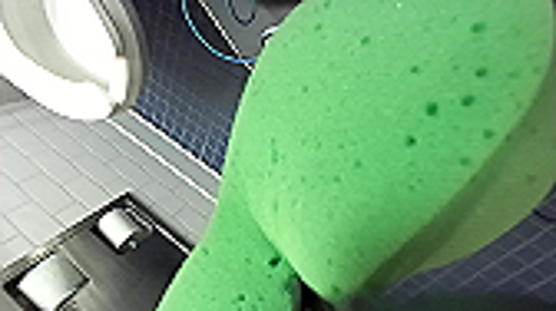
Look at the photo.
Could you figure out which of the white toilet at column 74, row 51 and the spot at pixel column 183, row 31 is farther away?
spot at pixel column 183, row 31
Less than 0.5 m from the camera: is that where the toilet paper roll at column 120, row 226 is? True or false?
false
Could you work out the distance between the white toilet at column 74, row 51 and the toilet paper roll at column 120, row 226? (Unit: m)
0.482
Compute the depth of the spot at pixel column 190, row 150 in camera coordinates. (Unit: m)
1.114
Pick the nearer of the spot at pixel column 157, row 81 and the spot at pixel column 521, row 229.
spot at pixel column 521, row 229
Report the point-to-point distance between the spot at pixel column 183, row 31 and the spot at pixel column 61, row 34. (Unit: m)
0.326
